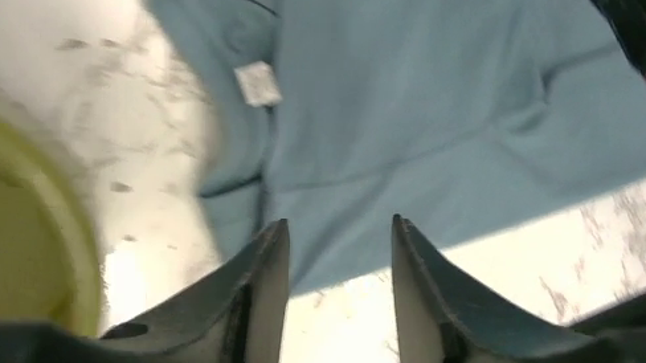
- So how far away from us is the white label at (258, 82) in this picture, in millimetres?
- 332 millimetres.
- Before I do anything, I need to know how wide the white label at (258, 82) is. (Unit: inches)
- 1 inch.
